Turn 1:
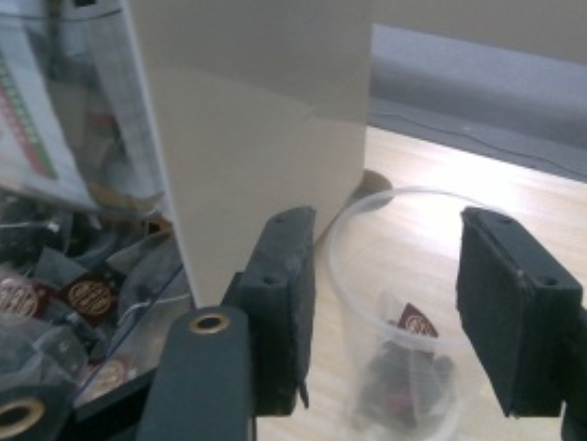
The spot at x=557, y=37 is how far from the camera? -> About 47.4 inches.
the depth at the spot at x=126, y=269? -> About 7.7 inches.
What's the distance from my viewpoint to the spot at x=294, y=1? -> About 6.4 inches.
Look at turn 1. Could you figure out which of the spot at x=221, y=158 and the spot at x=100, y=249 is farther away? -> The spot at x=100, y=249.
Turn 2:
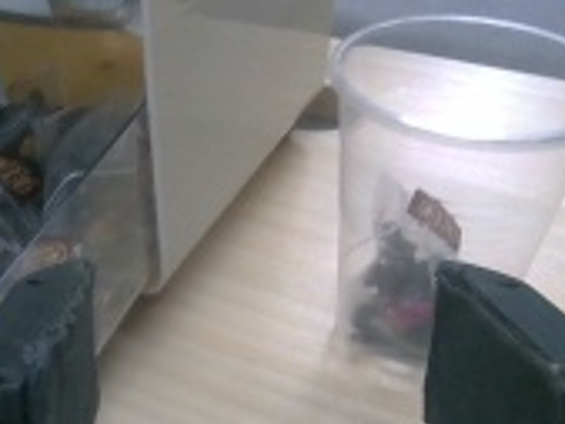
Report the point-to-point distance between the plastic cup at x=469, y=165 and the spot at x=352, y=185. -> About 1.5 inches.
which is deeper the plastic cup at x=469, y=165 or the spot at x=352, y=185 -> The spot at x=352, y=185.
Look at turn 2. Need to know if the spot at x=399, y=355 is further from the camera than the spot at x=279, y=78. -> No.
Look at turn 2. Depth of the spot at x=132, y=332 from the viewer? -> About 9.4 inches.
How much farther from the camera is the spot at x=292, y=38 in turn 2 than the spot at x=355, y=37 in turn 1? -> 2.5 inches.
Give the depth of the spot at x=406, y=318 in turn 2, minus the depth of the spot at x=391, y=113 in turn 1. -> -57.7 inches.
